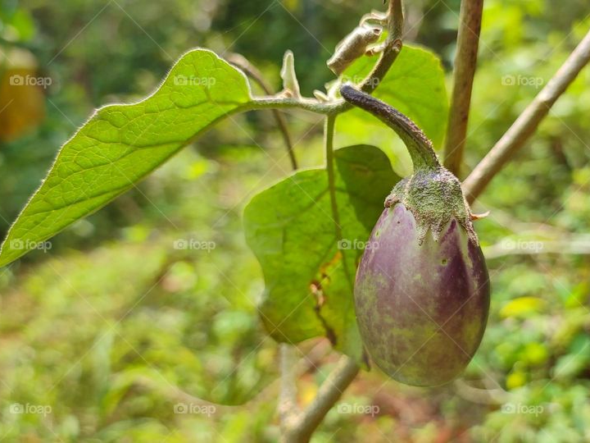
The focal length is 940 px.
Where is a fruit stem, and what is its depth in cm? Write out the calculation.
Pixel: (397, 125)
Edges: (343, 84), (440, 165)
Size in the image = sqrt((440 - 343)^2 + (165 - 84)^2) = 126 px
Actual size ≈ 4.0 cm
Distance from the camera = focal length * actual size / size in the image = 940 * 4.0 / 126 = 29.8 cm
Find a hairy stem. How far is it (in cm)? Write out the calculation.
Pixel: (330, 172)
Edges: (327, 116), (338, 239)
Size in the image = sqrt((338 - 327)^2 + (239 - 116)^2) = 123 px
Actual size ≈ 4.7 cm
Distance from the camera = focal length * actual size / size in the image = 940 * 4.7 / 123 = 35.9 cm
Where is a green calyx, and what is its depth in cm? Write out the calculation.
Pixel: (427, 176)
Edges: (348, 84), (474, 244)
Size in the image = sqrt((474 - 348)^2 + (244 - 84)^2) = 204 px
Actual size ≈ 6.5 cm
Distance from the camera = focal length * actual size / size in the image = 940 * 6.5 / 204 = 30.0 cm
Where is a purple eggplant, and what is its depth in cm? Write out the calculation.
Pixel: (421, 270)
Edges: (406, 117), (431, 385)
Size in the image = sqrt((431 - 406)^2 + (385 - 117)^2) = 269 px
Actual size ≈ 8.6 cm
Distance from the camera = focal length * actual size / size in the image = 940 * 8.6 / 269 = 30.1 cm
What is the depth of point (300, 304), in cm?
38.9
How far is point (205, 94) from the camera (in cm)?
32.2
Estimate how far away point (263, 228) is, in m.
0.379
